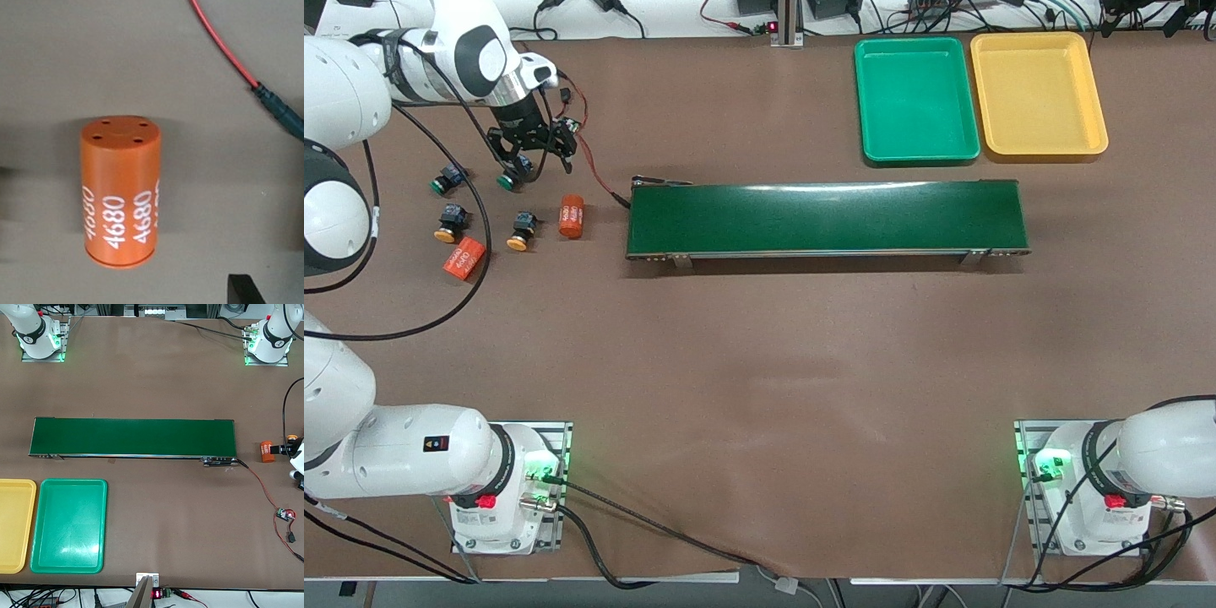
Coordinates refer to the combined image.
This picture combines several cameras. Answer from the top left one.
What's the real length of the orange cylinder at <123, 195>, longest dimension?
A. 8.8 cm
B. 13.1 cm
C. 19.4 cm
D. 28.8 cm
A. 8.8 cm
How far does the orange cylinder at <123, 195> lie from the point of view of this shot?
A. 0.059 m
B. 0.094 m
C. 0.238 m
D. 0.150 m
C. 0.238 m
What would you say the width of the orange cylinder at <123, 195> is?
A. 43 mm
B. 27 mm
A. 43 mm
